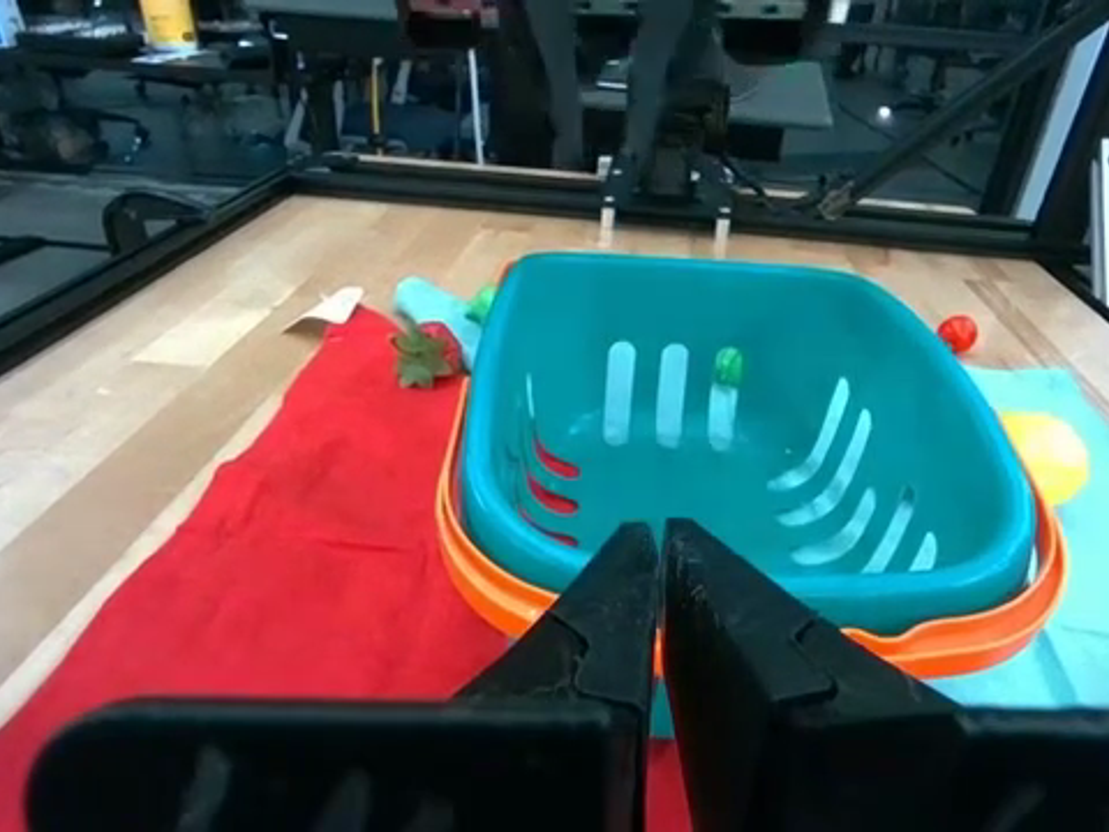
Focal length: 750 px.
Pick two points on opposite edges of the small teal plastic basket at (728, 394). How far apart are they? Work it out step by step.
Real size ≈ 15.5 cm
Edge pixels: (470, 401), (1022, 473)
Size in the image = √((1022 - 470)² + (473 - 401)²) = 557 px
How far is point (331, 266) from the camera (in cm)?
55.3
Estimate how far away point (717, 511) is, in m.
0.33
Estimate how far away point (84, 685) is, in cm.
23.1
